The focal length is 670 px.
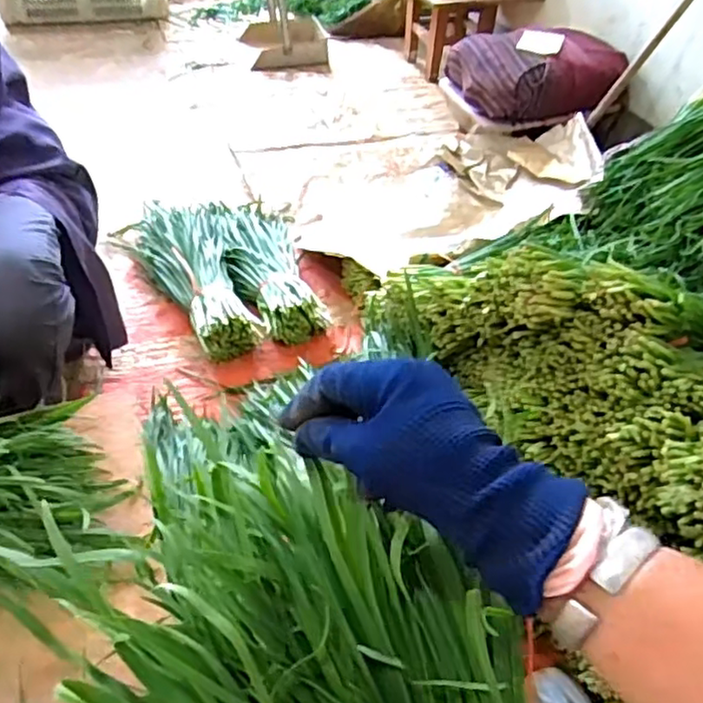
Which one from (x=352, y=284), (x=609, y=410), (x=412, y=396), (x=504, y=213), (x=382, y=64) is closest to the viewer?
(x=412, y=396)

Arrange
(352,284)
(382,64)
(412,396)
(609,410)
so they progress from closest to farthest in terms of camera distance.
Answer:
(412,396)
(609,410)
(352,284)
(382,64)

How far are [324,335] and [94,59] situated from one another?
1602 millimetres

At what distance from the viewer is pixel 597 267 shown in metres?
0.854

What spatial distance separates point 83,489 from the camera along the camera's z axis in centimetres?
63.1

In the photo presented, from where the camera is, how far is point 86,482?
2.106ft

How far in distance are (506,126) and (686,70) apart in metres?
0.429

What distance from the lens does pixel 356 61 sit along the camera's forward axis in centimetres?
231.8

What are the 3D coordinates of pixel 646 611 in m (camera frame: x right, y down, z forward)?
(0.116, 0.102, 0.262)

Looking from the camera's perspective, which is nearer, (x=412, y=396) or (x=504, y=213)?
(x=412, y=396)

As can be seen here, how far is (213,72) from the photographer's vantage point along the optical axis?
222.1 centimetres

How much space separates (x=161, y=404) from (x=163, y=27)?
6.704 feet

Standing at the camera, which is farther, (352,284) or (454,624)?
(352,284)

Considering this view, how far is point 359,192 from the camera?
5.488 ft

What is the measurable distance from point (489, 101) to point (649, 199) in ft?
2.015

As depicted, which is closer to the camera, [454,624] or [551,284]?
[454,624]

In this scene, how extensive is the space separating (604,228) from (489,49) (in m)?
0.682

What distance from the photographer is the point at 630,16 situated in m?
1.718

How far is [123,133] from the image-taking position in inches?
73.59

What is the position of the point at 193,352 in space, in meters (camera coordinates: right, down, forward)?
(-0.293, 0.002, 1.236)

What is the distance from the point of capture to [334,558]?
380 millimetres

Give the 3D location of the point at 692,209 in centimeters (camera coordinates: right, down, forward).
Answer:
(58.0, -24.2, 113.3)

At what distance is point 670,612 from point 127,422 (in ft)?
1.950
